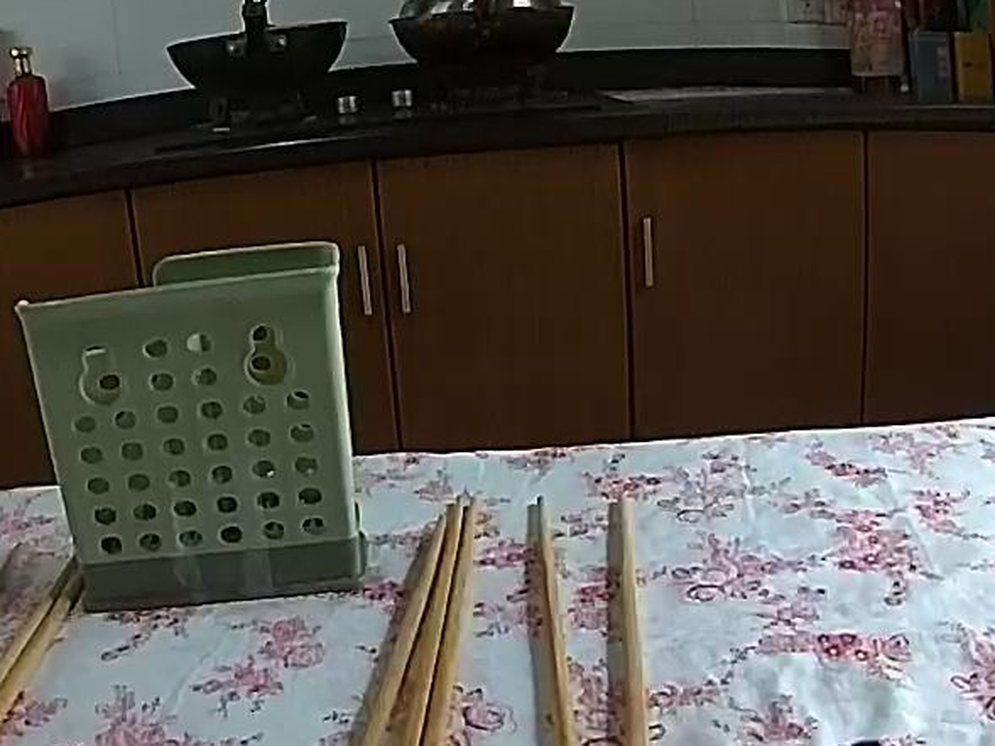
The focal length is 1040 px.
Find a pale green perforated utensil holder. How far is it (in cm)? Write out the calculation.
Location: (208, 429)
Edges: (49, 447), (348, 415)
Size in the image = √((348 − 49)² + (447 − 415)²) = 301 px
Actual size ≈ 12.8 cm
Distance = focal length × actual size / size in the image = 1040 × 12.8 / 301 = 44.2 cm
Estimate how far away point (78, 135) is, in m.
1.99
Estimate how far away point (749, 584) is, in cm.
42.4
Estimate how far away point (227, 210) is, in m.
1.52
